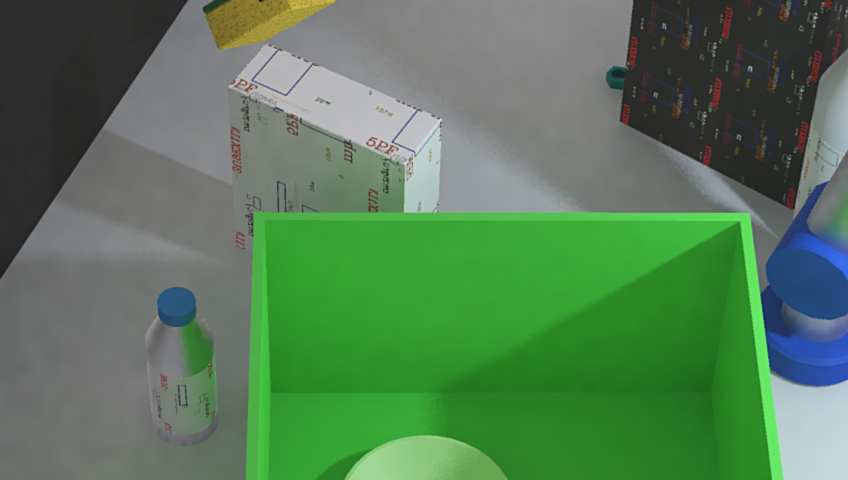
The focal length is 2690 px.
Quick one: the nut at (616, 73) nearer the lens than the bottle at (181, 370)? Nope
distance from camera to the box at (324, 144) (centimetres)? 215
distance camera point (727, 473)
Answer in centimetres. 212
